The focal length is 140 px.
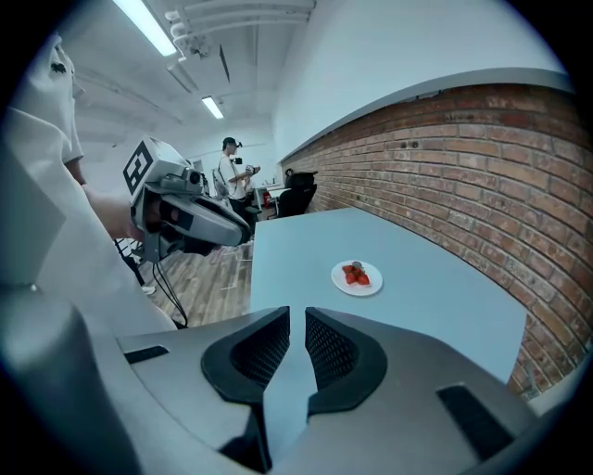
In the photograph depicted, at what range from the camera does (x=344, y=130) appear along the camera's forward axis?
3.068ft

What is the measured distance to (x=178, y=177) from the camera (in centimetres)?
13.5

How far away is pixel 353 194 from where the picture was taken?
1.065m

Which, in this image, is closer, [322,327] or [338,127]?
[322,327]

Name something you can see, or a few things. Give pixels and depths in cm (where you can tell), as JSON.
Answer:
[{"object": "person", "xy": [230, 169]}, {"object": "brick wall", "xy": [482, 175]}, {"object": "plate", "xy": [358, 290], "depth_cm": 34.4}]

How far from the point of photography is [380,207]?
0.815m

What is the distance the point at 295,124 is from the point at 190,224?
2179mm

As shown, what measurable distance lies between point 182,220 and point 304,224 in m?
0.731

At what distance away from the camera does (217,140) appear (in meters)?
3.293

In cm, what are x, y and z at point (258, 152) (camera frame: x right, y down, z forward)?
(-116.1, -249.7, 367.8)

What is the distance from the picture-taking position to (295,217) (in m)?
0.972

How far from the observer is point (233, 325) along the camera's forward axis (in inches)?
2.84

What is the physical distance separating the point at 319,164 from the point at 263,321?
176.0 cm

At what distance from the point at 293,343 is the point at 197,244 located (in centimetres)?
25.9

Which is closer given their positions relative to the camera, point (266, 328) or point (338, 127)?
point (266, 328)

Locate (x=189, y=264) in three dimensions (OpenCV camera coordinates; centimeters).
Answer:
(-165.0, 41.9, 181.2)

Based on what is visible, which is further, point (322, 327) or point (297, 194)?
point (297, 194)

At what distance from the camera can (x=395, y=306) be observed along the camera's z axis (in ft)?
0.942
